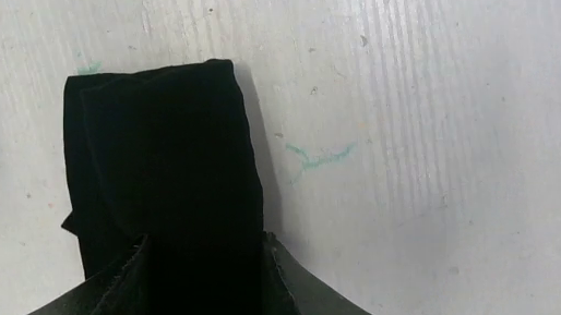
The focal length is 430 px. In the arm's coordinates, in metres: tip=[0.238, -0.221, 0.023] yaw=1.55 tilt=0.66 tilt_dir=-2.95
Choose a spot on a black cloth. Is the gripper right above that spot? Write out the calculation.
Black cloth: pixel (159, 150)
Where the gripper would land: (212, 238)
Gap right in the picture ≈ -0.015 m
Gap up in the picture ≈ 0.032 m
Picture right, in the arm's axes = (cos(yaw), sin(yaw)) = (cos(1.55), sin(1.55)) = (0.021, 1.000)
Picture up, in the arm's axes = (-sin(yaw), cos(yaw)) = (-1.000, 0.021)
Move = gap right × picture right + gap up × picture up = -0.015 × (0.021, 1.000) + 0.032 × (-1.000, 0.021) = (-0.032, -0.014) m
Target = tip + move = (0.238, -0.221) + (-0.032, -0.014) = (0.206, -0.235) m
Distance to move = √((-0.032)² + (-0.014)²) = 0.035 m
Lined up (within 0.02 m)? 0.035 ≥ 0.02, so no
